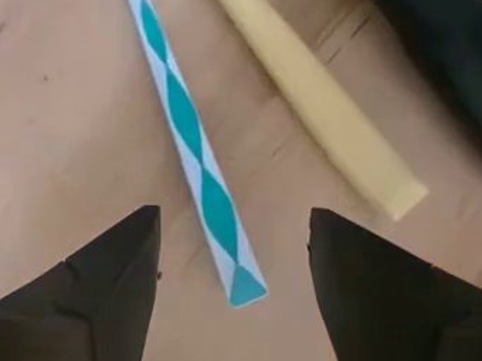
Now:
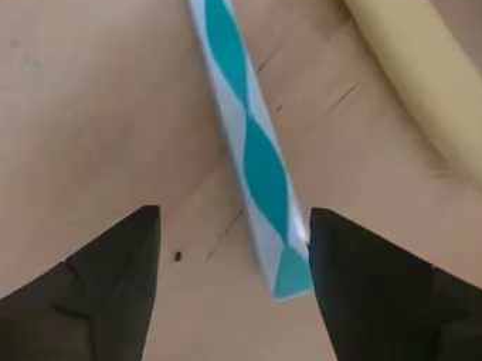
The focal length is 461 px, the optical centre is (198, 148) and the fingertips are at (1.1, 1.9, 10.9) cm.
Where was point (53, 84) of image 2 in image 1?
[59, 149]
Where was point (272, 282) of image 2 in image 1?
[228, 294]
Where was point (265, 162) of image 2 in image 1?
[218, 203]
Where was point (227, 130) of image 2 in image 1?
[189, 181]
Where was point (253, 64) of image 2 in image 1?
[205, 132]
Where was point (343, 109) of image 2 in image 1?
[279, 159]
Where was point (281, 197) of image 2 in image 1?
[231, 229]
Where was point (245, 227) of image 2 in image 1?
[207, 252]
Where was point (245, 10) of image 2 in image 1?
[198, 91]
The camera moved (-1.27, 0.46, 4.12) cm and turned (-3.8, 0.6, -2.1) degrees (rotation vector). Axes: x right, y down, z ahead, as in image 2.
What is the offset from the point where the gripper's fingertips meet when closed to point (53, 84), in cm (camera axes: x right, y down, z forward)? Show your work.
Match in image 1: (59, 149)
Lens distortion: small
Corrected for the turn = (59, 149) rotated by (3.8, -0.6, 2.1) degrees = (54, 113)
Disparity in y = 113 - 84 = 29 px
Pixels from centre = 113 - 148 = -35 px
Depth = (focal length · move down - pixels from centre · move ahead) / disparity = (461 · 0.46 - (-35) · 4.12) / 29 = (212.06 - (-144.2)) / 29 = 356.26 / 29 = 12.3 cm
Right of the camera = (x - centre x) · depth / focal length = (53 - 198) · 12.3 / 461 = -3.9 cm
Down from the camera = (y - centre y) · depth / focal length = (84 - 148) · 12.3 / 461 = -1.7 cm
From the fingertips = (right, down, depth) - fingertips = (-3.9, -1.7, 12.3) - (1.1, 1.9, 10.9) = (-5.0, -3.6, 1.4) cm
Between the fingers? no
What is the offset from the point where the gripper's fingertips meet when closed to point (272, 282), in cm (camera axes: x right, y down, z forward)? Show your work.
Match in image 1: (228, 294)
Lens distortion: small
Corrected for the turn = (228, 294) rotated by (3.8, -0.6, 2.1) degrees = (218, 262)
Disparity in x = 218 - 272 = -54 px
Pixels from centre = 218 - 198 = 20 px
Depth = (focal length · move right - pixels from centre · move ahead) / disparity = (461 · (-1.27) - 20 · 4.12) / (-54) = (-585.47 - 82.4) / (-54) = -667.87 / (-54) = 12.4 cm
Right of the camera = (x - centre x) · depth / focal length = (272 - 198) · 12.4 / 461 = 2.0 cm
Down from the camera = (y - centre y) · depth / focal length = (282 - 148) · 12.4 / 461 = 3.6 cm
From the fingertips = (right, down, depth) - fingertips = (2.0, 3.6, 12.4) - (1.1, 1.9, 10.9) = (0.9, 1.7, 1.5) cm
Between the fingers? no
